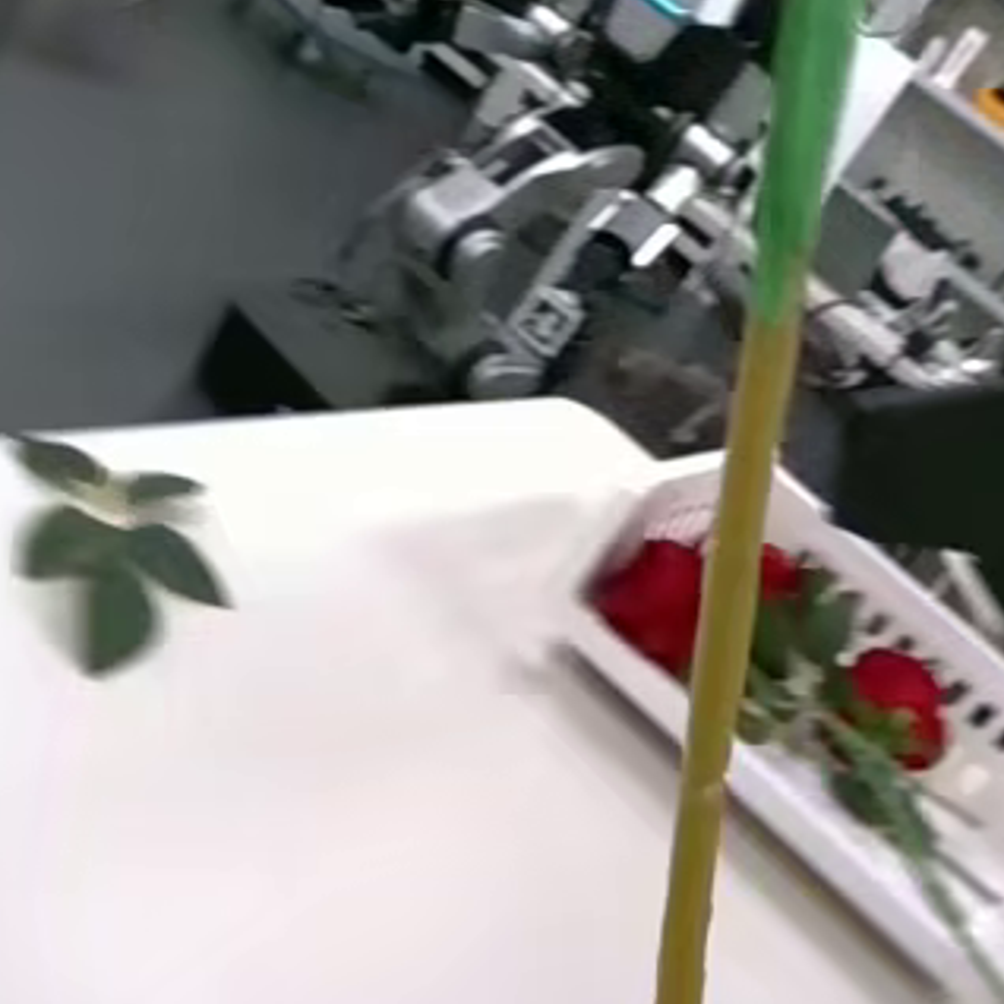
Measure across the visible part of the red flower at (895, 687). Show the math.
Real size ≈ 8.5 cm
Opposite edges: (870, 652), (942, 752)
Size in the image = √((942 - 870)² + (752 - 652)²) = 123 px
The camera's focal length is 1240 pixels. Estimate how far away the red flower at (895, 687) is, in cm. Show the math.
Depth = focal length × real size / size in the image = 1240 × 8.5 / 123 = 85.7 cm
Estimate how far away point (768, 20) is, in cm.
219.4
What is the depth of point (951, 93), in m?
5.158
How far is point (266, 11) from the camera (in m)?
5.401
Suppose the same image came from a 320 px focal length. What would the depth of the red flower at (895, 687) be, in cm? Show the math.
Depth = focal length × real size / size in the image = 320 × 8.5 / 123 = 22.1 cm
